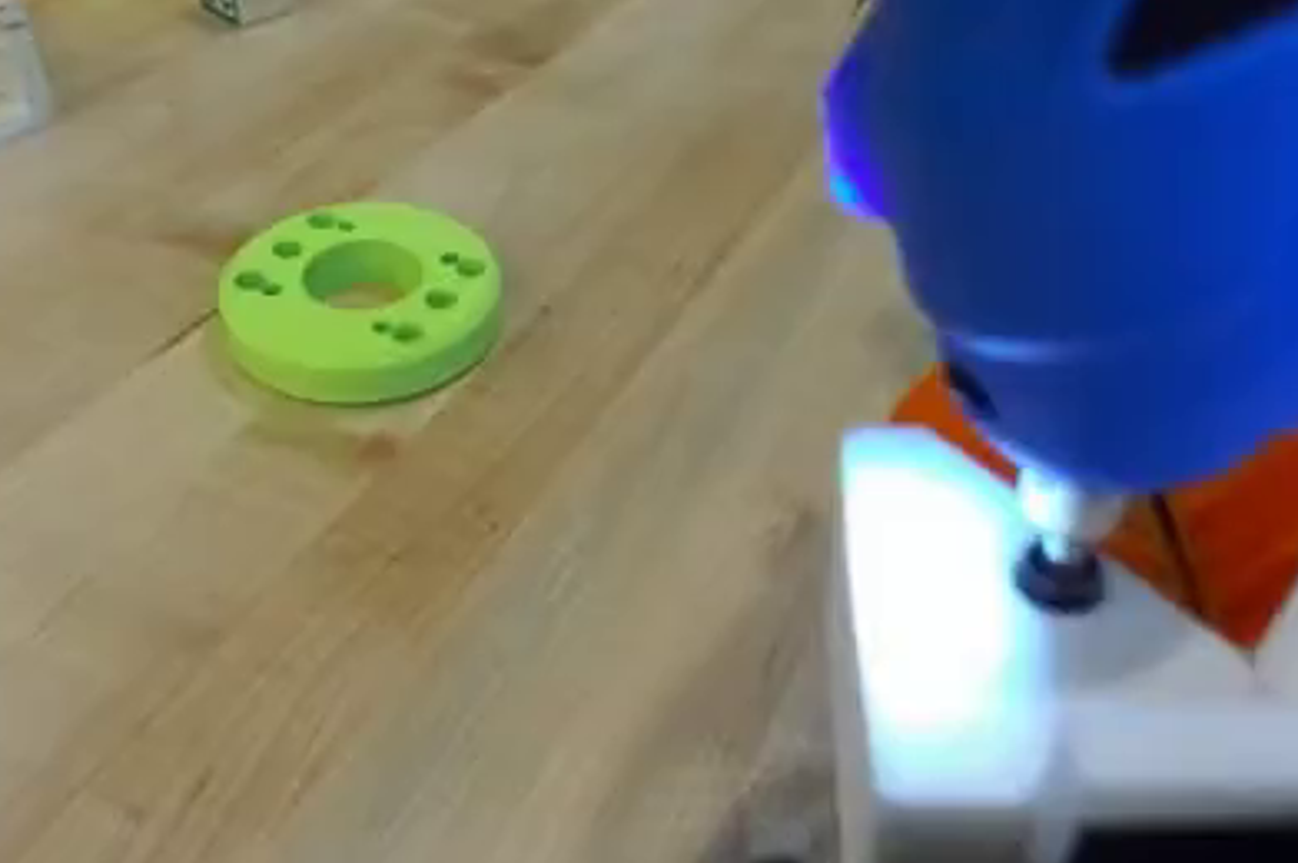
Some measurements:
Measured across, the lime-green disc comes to 3 in.
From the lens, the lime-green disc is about 16 in away.
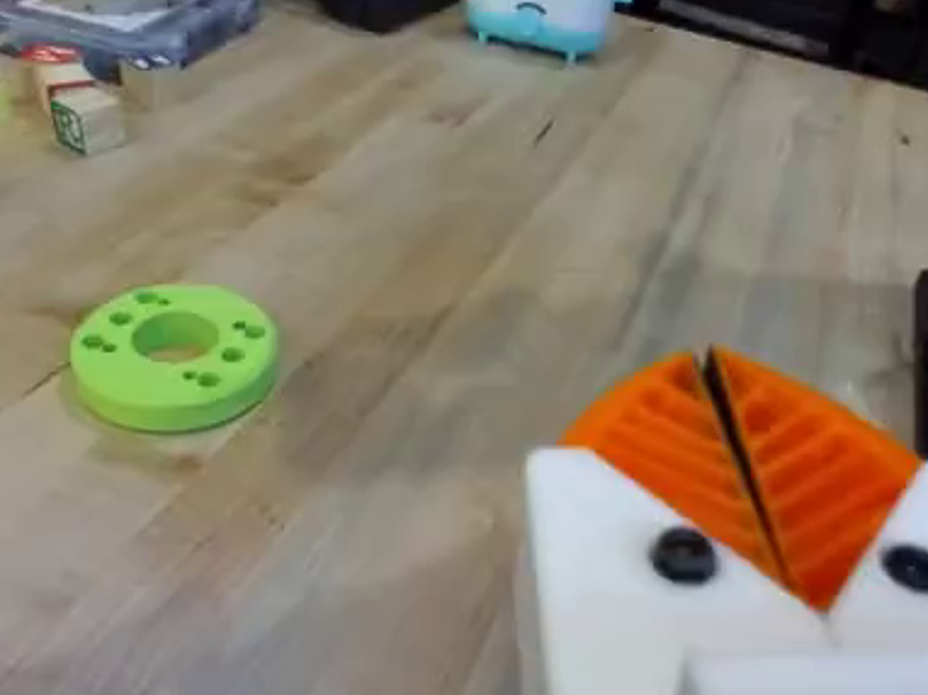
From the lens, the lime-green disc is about 16 in away.
